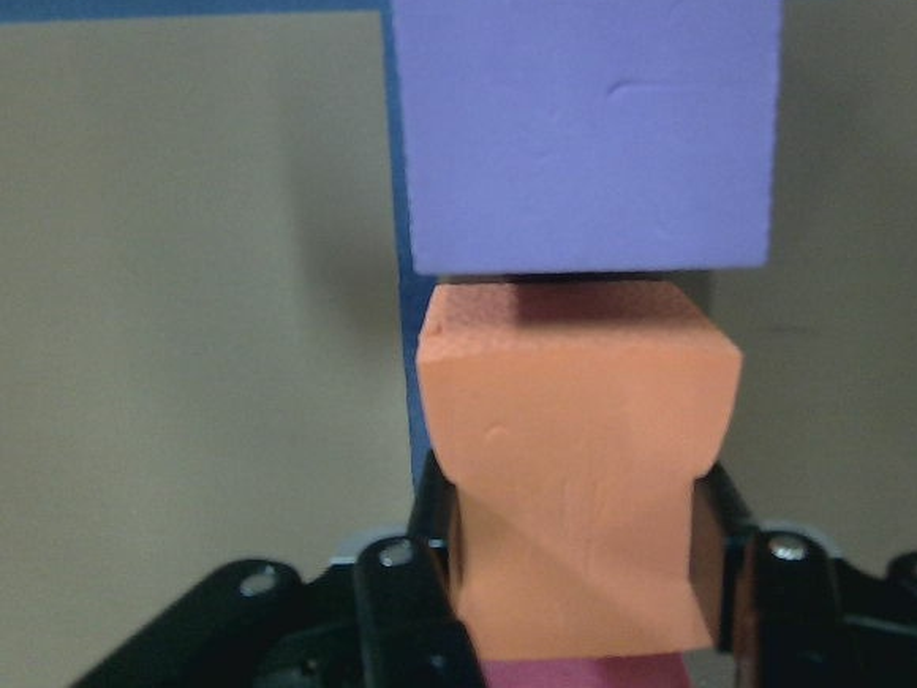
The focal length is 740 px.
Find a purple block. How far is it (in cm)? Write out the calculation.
Pixel: (588, 70)
Endpoints: (402, 101), (775, 101)
Span in pixels = 775 - 402 = 373 px
Real span ~ 5.8 cm
Depth = focal length * real span / span in pixels = 740 * 5.8 / 373 = 11.5 cm
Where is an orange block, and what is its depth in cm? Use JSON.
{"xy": [577, 399], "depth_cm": 13.4}
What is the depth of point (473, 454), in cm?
13.7
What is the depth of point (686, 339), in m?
0.135
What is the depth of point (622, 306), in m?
0.154
